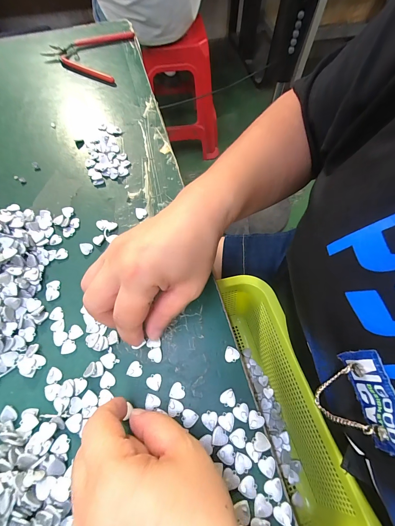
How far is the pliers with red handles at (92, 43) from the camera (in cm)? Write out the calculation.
Endpoints: (41, 54), (134, 35)
Physical size: about 15.3 cm
Size in the image = sqrt((134 - 41)^2 + (54 - 35)^2) = 95 px
Focal length: about 250 px
Depth = focal length * physical size / size in the image = 250 * 15.3 / 95 = 40.3 cm
